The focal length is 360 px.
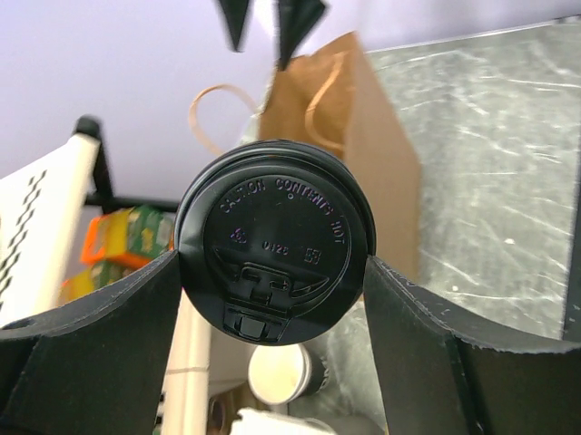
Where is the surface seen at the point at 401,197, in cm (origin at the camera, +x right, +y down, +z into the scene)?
(16.7, -3.4, 52.7)

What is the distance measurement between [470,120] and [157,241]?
1.896ft

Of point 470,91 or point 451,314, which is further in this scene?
point 470,91

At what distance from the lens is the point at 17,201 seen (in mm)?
393

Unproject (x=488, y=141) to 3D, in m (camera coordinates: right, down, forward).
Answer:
(0.344, -0.135, 0.607)

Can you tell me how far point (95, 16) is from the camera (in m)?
0.607

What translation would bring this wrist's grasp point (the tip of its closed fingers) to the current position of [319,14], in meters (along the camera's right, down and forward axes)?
(0.037, -0.234, 0.222)

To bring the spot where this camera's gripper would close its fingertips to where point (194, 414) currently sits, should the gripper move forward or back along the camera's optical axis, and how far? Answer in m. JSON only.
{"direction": "forward", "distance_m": 0.267}

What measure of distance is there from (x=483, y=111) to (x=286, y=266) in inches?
25.27

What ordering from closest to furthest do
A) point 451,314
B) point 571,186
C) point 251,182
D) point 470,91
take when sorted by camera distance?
point 451,314 < point 251,182 < point 571,186 < point 470,91

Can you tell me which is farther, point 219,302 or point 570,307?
point 570,307

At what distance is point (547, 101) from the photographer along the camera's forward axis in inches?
23.08

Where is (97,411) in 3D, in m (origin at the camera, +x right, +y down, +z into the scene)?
(-0.043, 0.044, 0.080)

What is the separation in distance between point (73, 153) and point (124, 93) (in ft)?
1.158

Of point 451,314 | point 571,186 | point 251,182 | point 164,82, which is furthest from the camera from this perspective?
point 164,82

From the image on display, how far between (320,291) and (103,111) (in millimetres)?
644

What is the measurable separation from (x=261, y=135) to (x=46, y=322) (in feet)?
1.347

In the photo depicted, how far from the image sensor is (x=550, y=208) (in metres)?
0.522

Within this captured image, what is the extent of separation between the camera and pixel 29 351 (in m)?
0.058

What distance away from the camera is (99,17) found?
0.611 meters

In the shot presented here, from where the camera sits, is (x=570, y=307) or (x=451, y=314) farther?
(x=570, y=307)

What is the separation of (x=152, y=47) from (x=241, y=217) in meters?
0.704

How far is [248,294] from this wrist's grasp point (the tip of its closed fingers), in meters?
0.017

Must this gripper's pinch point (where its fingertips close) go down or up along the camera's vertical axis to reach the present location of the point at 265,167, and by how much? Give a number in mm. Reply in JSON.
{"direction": "up", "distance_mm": 37}

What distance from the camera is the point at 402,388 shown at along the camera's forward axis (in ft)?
0.315

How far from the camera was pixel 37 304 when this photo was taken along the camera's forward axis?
0.299 meters

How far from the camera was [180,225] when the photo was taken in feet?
0.461
